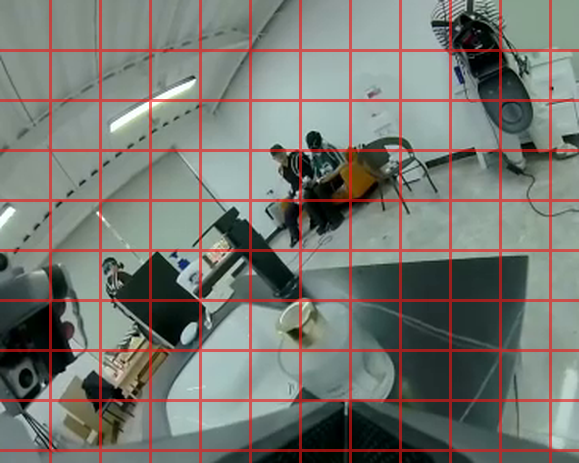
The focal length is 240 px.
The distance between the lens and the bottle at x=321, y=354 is 13 centimeters.
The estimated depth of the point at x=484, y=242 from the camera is 109 centimeters.
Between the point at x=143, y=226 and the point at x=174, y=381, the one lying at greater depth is the point at x=143, y=226.
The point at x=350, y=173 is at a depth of 282 centimeters.
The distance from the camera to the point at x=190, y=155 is 433 centimeters.
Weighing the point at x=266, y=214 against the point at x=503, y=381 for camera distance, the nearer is the point at x=503, y=381.
